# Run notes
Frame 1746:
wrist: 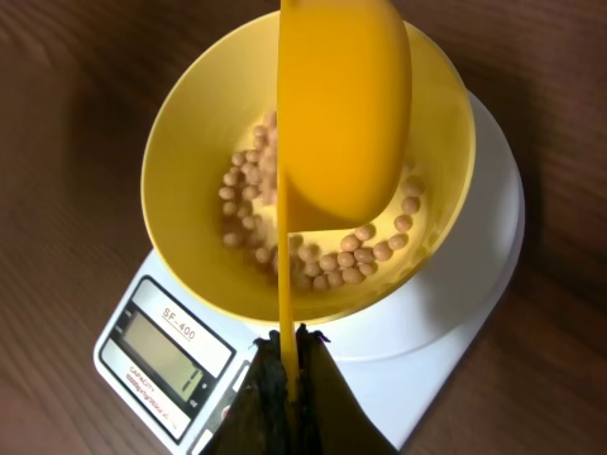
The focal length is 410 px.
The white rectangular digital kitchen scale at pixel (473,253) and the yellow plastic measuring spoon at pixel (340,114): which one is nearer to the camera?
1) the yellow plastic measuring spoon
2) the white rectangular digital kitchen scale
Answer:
1)
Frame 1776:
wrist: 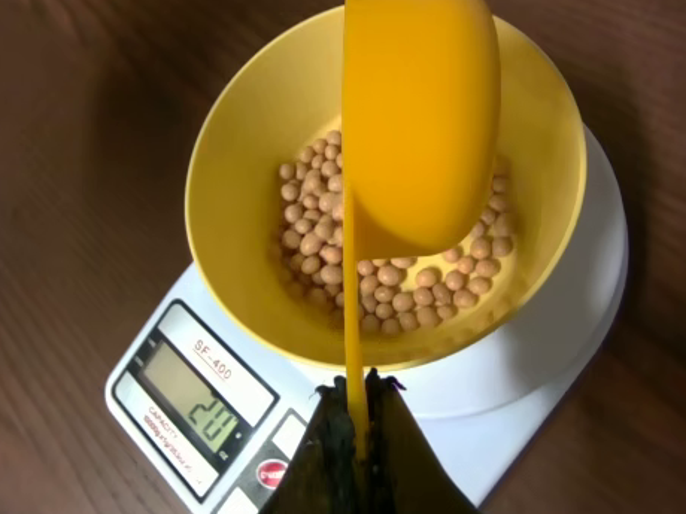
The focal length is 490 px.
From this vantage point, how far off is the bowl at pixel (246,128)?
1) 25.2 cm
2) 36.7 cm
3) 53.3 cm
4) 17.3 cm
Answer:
4)
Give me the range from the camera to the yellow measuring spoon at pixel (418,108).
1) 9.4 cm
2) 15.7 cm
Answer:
1)
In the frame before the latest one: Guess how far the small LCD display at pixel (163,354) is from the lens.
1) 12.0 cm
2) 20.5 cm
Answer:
2)
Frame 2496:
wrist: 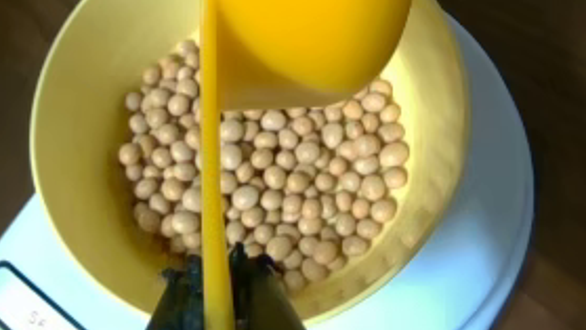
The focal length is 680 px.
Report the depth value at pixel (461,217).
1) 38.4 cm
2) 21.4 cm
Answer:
2)
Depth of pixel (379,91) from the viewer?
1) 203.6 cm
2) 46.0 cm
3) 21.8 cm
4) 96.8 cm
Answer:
3)
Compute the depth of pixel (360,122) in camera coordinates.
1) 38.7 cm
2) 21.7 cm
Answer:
2)
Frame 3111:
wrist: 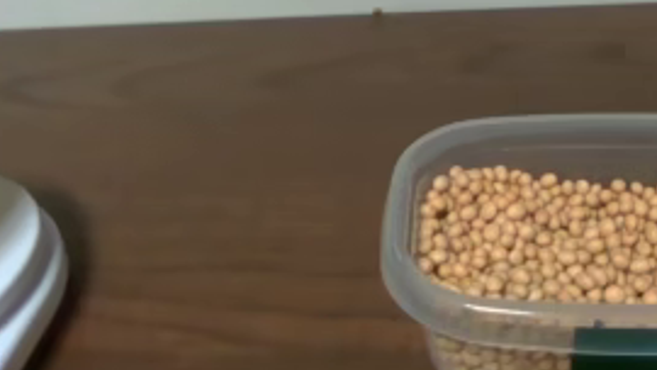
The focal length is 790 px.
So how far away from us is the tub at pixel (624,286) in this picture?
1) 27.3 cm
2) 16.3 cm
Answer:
1)
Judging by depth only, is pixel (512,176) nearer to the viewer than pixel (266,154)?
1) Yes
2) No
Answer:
1)
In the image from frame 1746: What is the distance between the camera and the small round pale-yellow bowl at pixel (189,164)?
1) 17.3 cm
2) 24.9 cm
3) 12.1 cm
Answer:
1)
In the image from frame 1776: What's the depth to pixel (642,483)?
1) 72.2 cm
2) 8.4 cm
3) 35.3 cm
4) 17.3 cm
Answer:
4)
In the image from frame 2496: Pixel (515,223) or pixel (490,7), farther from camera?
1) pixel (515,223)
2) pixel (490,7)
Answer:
2)
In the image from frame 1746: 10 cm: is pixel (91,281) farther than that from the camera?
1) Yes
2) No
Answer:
1)
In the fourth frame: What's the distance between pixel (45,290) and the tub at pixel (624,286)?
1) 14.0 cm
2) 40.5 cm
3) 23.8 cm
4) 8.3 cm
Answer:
3)
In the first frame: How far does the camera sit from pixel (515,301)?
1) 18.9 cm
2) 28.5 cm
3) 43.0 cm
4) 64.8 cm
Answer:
1)
